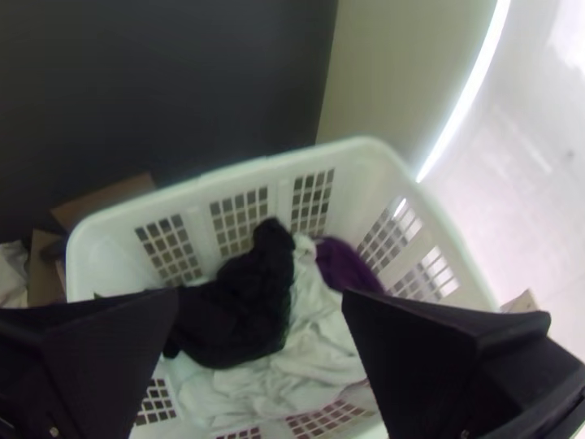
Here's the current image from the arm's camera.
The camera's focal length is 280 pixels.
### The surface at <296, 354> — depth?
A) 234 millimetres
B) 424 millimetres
B

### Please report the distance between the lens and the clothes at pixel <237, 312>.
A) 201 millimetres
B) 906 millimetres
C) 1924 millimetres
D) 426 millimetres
D

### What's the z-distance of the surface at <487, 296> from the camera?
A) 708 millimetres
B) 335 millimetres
B

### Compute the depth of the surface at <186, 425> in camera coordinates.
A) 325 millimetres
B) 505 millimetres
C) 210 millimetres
A

